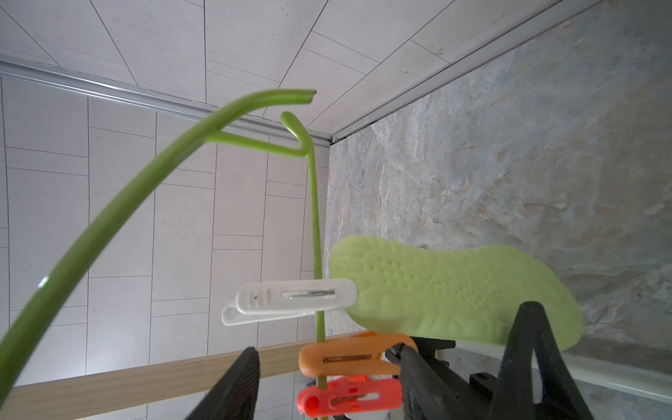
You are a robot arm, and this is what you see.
Relative to my fingers, the mint insole at (449, 295) is on my right.
Projected onto the approach axis, the distance from the fingertips to the mint insole at (449, 295) comes to forty-five millimetres.
